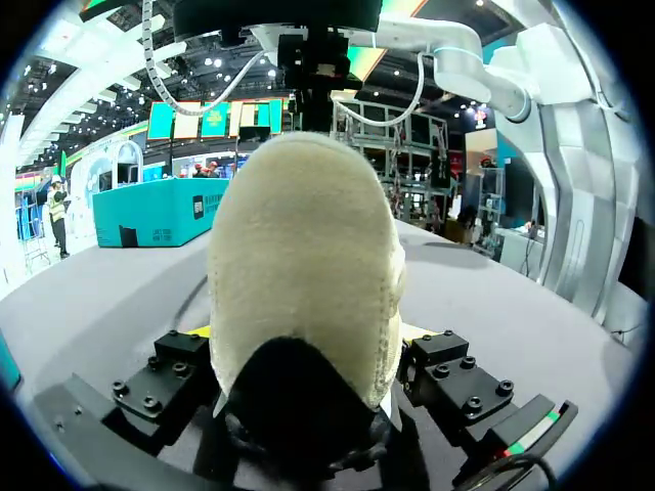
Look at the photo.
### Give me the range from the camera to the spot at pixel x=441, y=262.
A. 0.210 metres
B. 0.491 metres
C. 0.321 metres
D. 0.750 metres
C

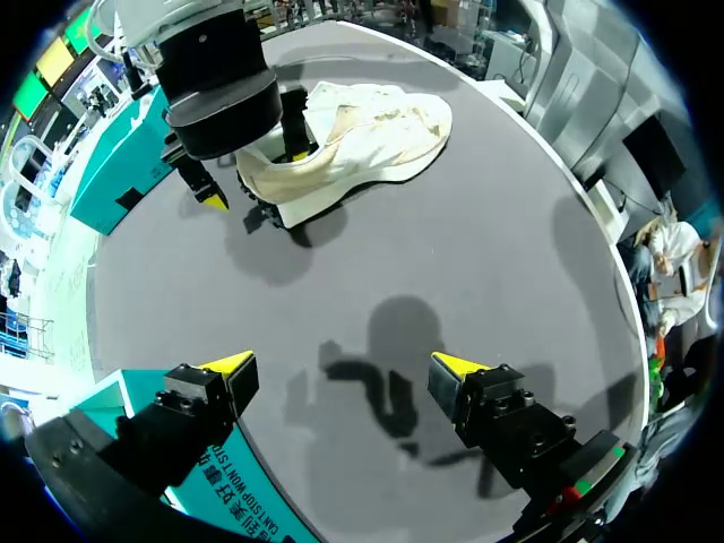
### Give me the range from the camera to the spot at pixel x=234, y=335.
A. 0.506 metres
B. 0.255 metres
B

